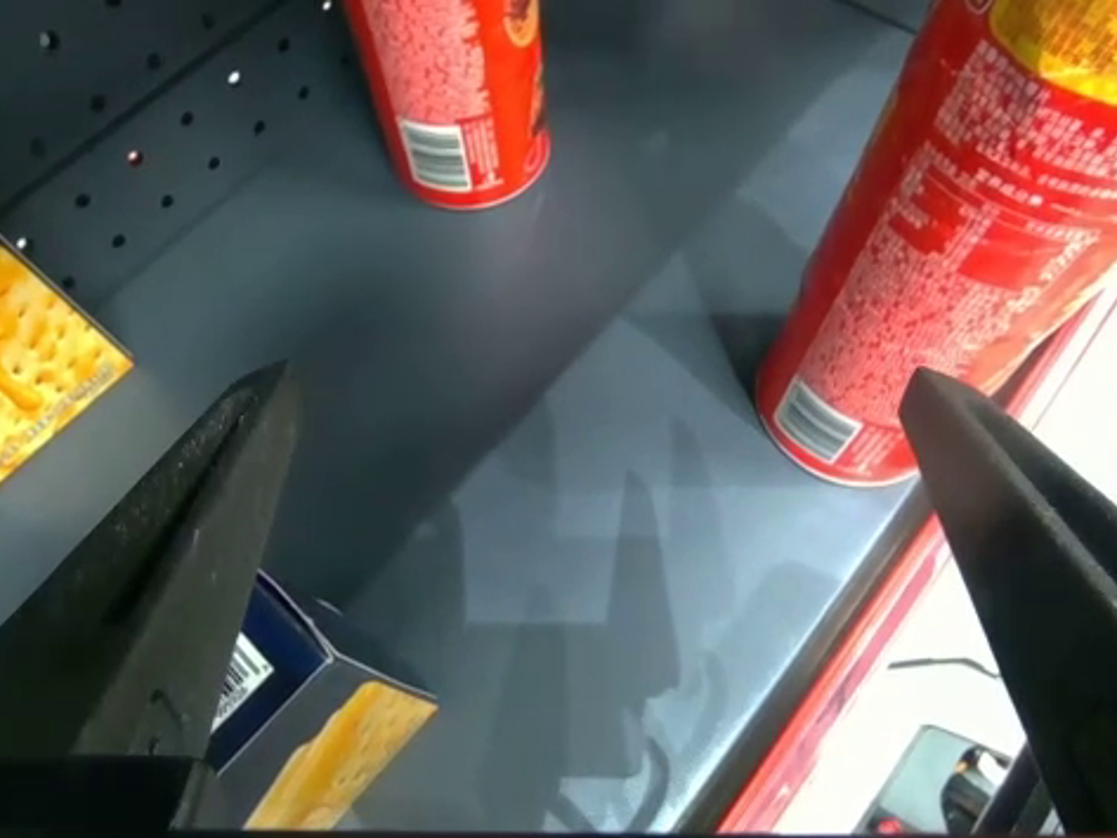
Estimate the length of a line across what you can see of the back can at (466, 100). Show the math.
Real span: about 6.3 cm
Edge pixels: (373, 107), (543, 96)
Apparent span = sqrt((543 - 373)^2 + (107 - 96)^2) = 170 px
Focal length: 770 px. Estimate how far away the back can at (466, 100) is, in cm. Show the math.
Distance from the camera = focal length * real span / apparent span = 770 * 6.3 / 170 = 28.5 cm
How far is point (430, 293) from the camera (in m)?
0.298
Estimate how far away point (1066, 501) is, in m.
0.092
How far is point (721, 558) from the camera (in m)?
0.255
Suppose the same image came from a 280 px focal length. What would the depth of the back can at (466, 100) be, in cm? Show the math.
Distance from the camera = focal length * real span / apparent span = 280 * 6.3 / 170 = 10.4 cm
